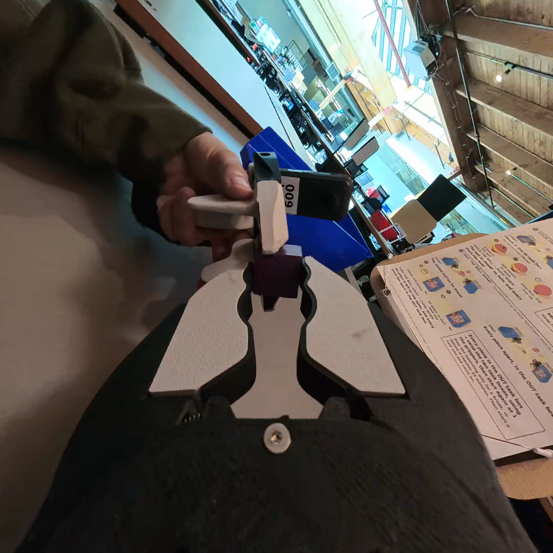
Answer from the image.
In terms of distance from the camera, does the spot at pixel [222, 240] exceed the spot at pixel [469, 387]?
no
What depth would a depth sensor at the camera report for the spot at pixel [456, 1]? [millimeters]
3679 millimetres
How far is the spot at pixel [28, 153] from where the picture was taken? [millimeters]
187 millimetres
How far apart, point to point, are the spot at pixel [450, 91] and the spot at pixel [469, 387]? [millimeters]
6723 millimetres
